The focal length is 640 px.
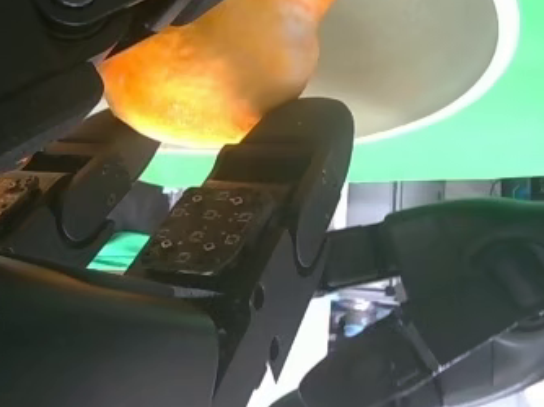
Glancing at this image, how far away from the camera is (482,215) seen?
230 millimetres

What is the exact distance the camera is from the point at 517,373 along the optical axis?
213mm

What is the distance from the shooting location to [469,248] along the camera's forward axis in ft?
0.722

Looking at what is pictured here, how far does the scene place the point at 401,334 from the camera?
7.86 inches

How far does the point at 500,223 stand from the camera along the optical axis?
224mm

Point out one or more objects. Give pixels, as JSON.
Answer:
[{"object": "roll", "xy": [220, 72]}]

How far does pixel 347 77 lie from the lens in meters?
0.216
